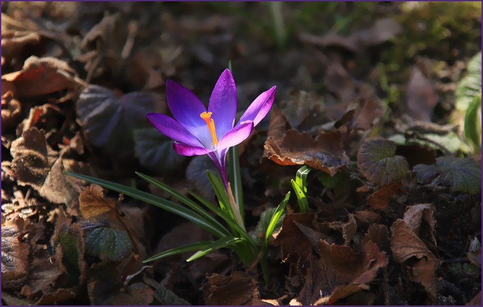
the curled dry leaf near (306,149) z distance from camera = 0.203m
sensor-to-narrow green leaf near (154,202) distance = 0.192m
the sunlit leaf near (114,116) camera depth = 0.243m
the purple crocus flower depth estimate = 0.174m
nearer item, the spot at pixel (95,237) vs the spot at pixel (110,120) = the spot at pixel (95,237)
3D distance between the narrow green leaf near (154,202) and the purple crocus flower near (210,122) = 0.051m
